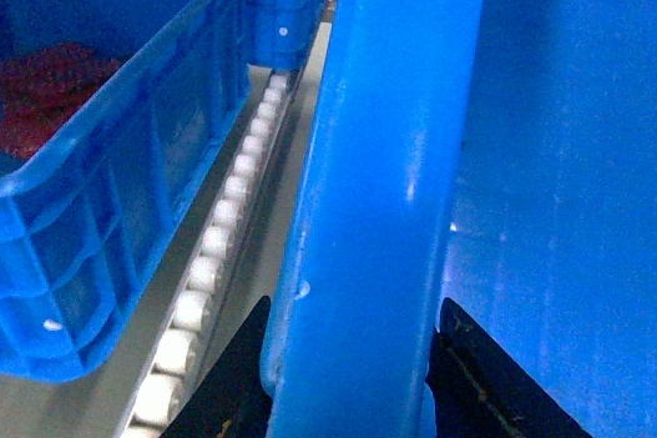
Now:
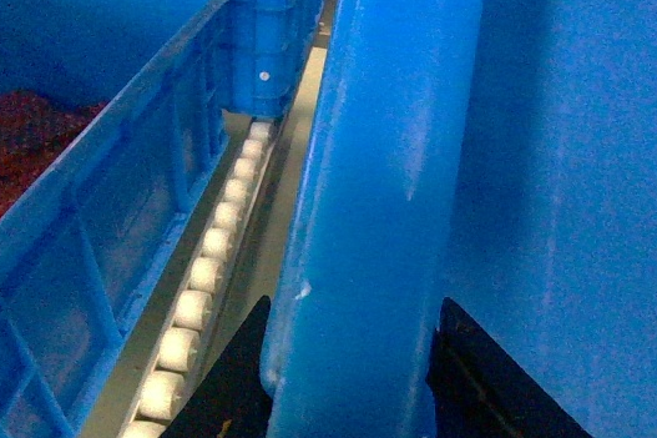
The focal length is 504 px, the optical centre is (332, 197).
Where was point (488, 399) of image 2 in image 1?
on the gripper
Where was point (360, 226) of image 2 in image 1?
moved
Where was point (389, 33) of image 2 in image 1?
moved
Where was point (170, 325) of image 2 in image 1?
[205, 237]
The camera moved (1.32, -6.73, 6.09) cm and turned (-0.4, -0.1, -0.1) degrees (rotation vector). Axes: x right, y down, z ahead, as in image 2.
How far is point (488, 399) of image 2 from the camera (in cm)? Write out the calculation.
Match in image 1: it moves with the camera, so can't triangulate
Estimated depth: about 6.8 cm
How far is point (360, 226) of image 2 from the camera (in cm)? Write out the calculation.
Match in image 1: it moved, so can't triangulate
Estimated depth: about 6.7 cm
